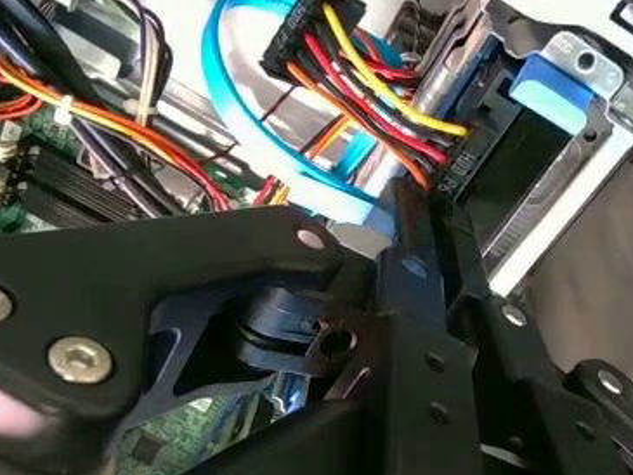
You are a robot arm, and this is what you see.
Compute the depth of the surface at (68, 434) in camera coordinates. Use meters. About 0.068 m from the camera.
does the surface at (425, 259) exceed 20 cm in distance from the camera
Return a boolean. False
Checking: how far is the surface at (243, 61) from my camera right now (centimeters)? It's roughly 31.2 cm from the lens.
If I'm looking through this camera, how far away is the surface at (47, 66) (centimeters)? 22.6 cm from the camera.
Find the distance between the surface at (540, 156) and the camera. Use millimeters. Depth: 151 mm.
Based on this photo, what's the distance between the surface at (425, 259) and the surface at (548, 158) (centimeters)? They're about 4.6 cm apart.
